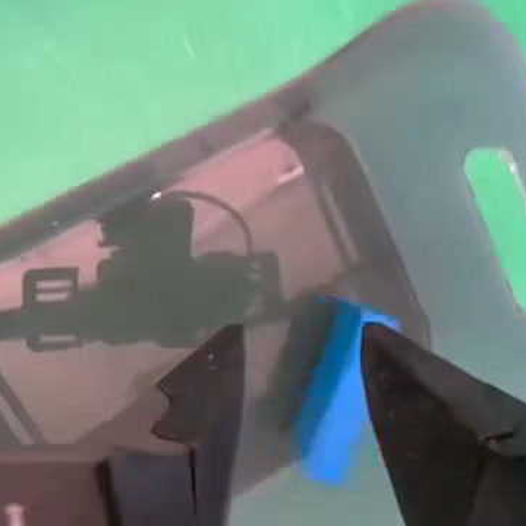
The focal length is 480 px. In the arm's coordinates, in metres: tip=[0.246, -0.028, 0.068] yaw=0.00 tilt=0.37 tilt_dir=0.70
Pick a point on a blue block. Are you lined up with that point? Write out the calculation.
Blue block: pixel (334, 413)
Where the gripper would land: (227, 293)
Offset right in the image ≈ 0.032 m
Offset up in the image ≈ -0.041 m
Image right, in the arm's axes = (cos(yaw), sin(yaw)) = (cos(0.00), sin(0.00)) = (1.000, 0.000)
Image up, in the arm's axes = (-sin(yaw), cos(yaw)) = (0.000, 1.000)
Move = offset right × image right + offset up × image up = 0.032 × (1.000, 0.000) + (-0.041) × (0.000, 1.000) = (0.032, -0.041) m
Target = tip + move = (0.246, -0.028) + (0.032, -0.041) = (0.278, -0.069) m
Length of the move = √(0.032² + (-0.041)²) = 0.052 m
Lined up (within 0.02 m)? 0.052 ≥ 0.02, so no
